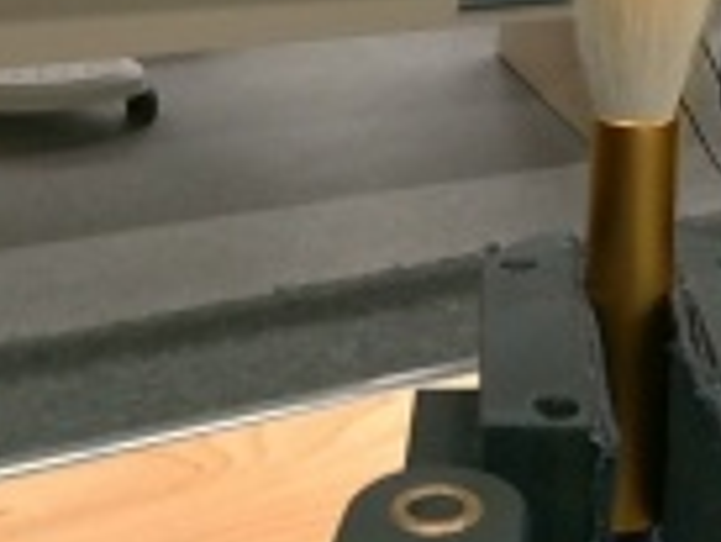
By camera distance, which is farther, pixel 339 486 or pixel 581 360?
pixel 339 486

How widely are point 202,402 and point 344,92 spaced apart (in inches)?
31.99

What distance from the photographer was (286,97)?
1.952m

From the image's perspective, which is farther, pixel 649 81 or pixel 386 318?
pixel 386 318

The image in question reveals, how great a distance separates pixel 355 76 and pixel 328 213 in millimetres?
452

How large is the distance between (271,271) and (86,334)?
0.252 metres

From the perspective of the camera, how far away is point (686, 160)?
1.741 metres

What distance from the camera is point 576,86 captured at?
6.145 feet

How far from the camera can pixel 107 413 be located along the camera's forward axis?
1.312 meters

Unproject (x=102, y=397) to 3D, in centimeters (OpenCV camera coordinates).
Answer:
(-28.5, 14.2, 133.3)

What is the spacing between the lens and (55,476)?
0.443 meters

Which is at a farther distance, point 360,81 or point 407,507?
point 360,81

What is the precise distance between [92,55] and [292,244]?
0.380m

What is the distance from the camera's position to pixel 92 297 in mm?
1482

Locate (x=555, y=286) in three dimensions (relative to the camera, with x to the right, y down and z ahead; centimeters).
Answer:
(1.7, 0.1, 9.7)

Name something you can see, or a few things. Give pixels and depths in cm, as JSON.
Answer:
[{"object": "brush", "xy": [634, 239], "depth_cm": 9.4}]

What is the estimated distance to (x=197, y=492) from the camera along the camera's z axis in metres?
0.439

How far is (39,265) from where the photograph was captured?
5.037 feet
